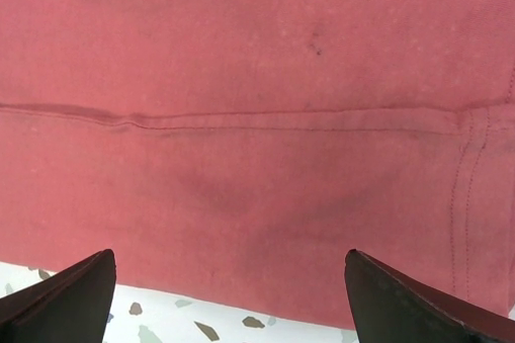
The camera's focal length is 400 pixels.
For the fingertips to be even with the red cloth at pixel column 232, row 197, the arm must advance 6.4 centimetres.
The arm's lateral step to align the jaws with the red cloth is 0.1 centimetres to the right.
